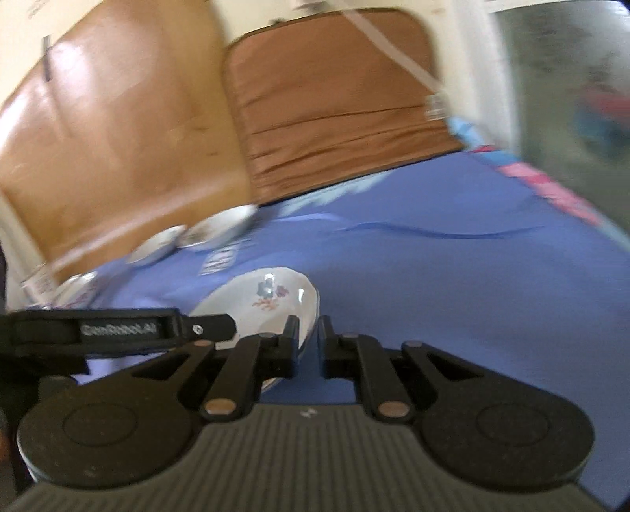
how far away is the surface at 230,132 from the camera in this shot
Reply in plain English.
Roughly 48.6 cm.
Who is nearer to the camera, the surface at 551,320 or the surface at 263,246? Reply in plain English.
That's the surface at 551,320.
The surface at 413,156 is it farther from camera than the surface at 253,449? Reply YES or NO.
YES
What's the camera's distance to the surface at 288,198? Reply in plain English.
That's 44.2 cm.
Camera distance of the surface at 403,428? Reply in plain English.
The camera is 4.8 cm from the surface at 403,428.
